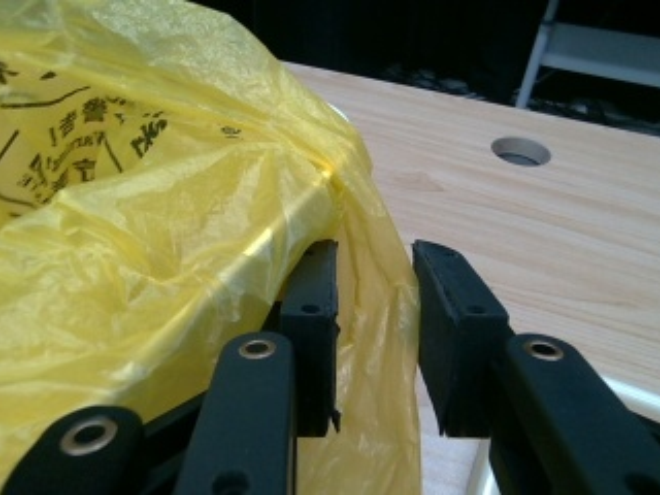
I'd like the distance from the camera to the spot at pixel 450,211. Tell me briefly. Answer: Around 320 mm.
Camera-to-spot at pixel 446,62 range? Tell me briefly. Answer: The camera is 2031 mm from the spot at pixel 446,62.
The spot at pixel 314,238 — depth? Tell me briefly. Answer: I'd say 99 mm.
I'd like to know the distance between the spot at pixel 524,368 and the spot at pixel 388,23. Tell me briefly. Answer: approx 2071 mm
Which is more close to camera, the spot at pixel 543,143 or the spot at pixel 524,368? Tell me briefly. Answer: The spot at pixel 524,368, I think.
